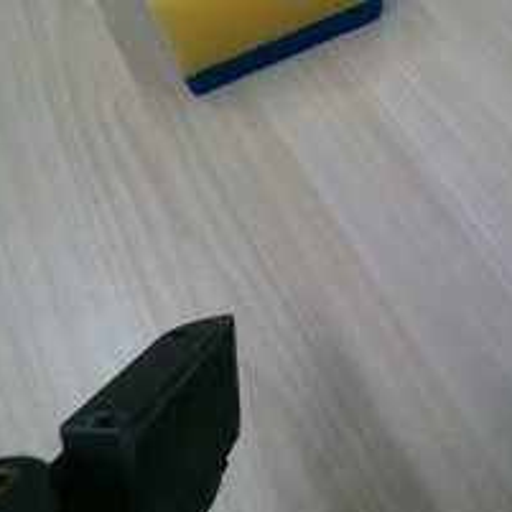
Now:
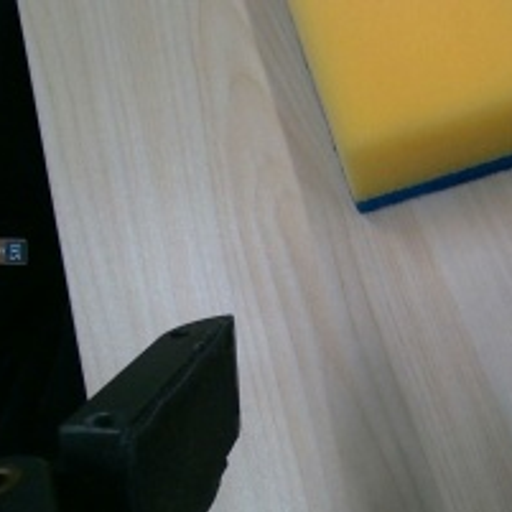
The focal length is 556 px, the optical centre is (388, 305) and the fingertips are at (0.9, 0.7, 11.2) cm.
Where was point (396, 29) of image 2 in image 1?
out of view
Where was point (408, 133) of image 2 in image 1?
out of view
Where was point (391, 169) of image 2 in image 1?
[210, 34]
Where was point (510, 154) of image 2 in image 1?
[326, 16]
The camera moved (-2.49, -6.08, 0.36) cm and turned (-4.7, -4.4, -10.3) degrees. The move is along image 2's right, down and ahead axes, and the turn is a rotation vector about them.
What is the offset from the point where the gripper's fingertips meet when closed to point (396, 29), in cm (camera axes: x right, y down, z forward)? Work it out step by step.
In image 1: out of view, so can't triangulate
Depth by eye ~ 14.6 cm
Right of the camera = (x - centre x) * depth / focal length = (396 - 388) * 14.6 / 556 = 0.2 cm
Down from the camera = (y - centre y) * depth / focal length = (29 - 305) * 14.6 / 556 = -7.2 cm
Offset = (right, down, depth) - fingertips = (0.2, -7.2, 14.6) - (0.9, 0.7, 11.2) = (-0.7, -7.9, 3.4) cm
If I closed now, would that point be between the fingertips? no
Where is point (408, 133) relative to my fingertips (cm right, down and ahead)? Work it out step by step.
In image 1: out of view, so can't triangulate
Depth by eye ~ 13.9 cm
Right of the camera = (x - centre x) * depth / focal length = (408 - 388) * 13.9 / 556 = 0.5 cm
Down from the camera = (y - centre y) * depth / focal length = (133 - 305) * 13.9 / 556 = -4.3 cm
Offset = (right, down, depth) - fingertips = (0.5, -4.3, 13.9) - (0.9, 0.7, 11.2) = (-0.4, -5.0, 2.7) cm
If I closed now, would that point be between the fingertips? no
